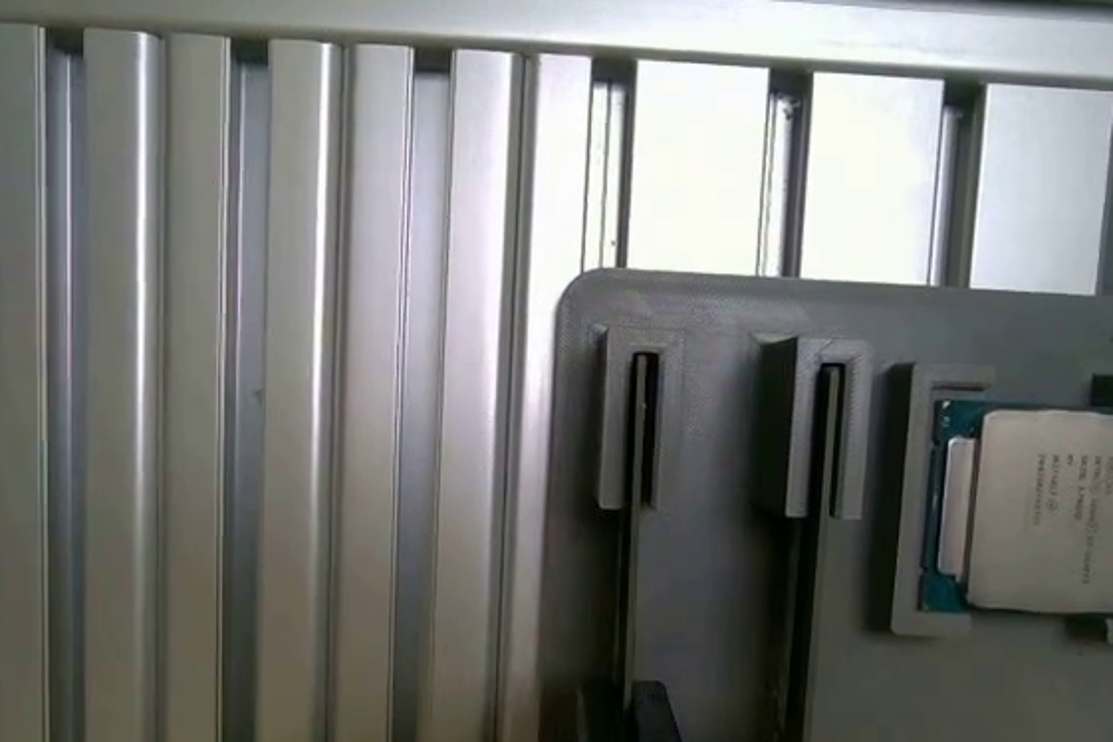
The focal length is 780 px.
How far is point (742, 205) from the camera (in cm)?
17.5
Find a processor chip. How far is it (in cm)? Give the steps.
Location: (1050, 502)
Edge pixels: (1047, 611), (1058, 409)
Span in pixels = √((1058 − 1047)² + (611 − 409)²) = 202 px
Physical span ≈ 4.2 cm
Distance = focal length × physical span / span in pixels = 780 × 4.2 / 202 = 16.2 cm
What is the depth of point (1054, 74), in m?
0.174
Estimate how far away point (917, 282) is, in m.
0.177
